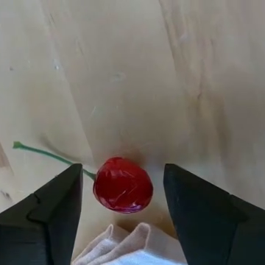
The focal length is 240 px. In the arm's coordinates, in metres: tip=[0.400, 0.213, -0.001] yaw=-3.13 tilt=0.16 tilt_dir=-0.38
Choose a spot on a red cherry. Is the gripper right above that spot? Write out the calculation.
Red cherry: at (123, 185)
Going straight down, the gripper lands at: (128, 177)
Offset right in the image ≈ -0.002 m
Offset up in the image ≈ -0.001 m
Image right, in the arm's axes = (cos(yaw), sin(yaw)) = (cos(-3.13), sin(-3.13)) = (-1.000, -0.012)
Image up, in the arm's axes = (-sin(yaw), cos(yaw)) = (0.012, -1.000)
Move = offset right × image right + offset up × image up = -0.002 × (-1.000, -0.012) + (-0.001) × (0.012, -1.000) = (0.002, 0.001) m
Goal = tip + move = (0.400, 0.213) + (0.002, 0.001) = (0.402, 0.214) m
Length of the move = √(0.002² + 0.001²) = 0.002 m
Lined up (within 0.02 m)? 0.002 < 0.02, so yes
